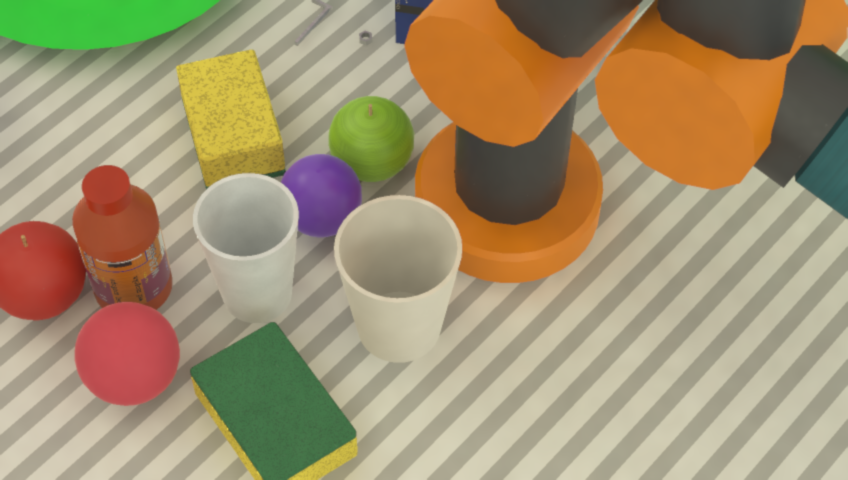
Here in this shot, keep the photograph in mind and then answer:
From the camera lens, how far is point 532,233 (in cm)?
108.6

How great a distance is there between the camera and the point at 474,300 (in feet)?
3.602

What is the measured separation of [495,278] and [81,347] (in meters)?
0.281

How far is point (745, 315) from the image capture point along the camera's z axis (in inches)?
43.02

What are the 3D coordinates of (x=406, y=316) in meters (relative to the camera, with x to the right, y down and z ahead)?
(-0.011, 0.048, 1.003)

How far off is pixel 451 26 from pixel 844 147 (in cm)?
23.2

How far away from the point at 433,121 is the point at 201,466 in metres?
0.316

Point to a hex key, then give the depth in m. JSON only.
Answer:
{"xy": [315, 21], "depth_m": 1.230}

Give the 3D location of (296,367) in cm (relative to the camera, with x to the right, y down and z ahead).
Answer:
(-8.2, 8.2, 103.1)

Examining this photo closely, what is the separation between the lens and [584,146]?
3.698 ft

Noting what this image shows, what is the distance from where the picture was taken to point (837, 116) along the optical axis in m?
0.848

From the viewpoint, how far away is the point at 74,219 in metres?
1.029

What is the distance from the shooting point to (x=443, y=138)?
1.130 meters

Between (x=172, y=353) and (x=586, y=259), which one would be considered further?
(x=586, y=259)

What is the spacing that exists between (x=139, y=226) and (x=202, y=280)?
0.315 feet

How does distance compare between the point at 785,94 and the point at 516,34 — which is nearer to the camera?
the point at 785,94

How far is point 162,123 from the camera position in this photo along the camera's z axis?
3.871 ft

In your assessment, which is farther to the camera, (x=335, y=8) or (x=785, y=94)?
(x=335, y=8)
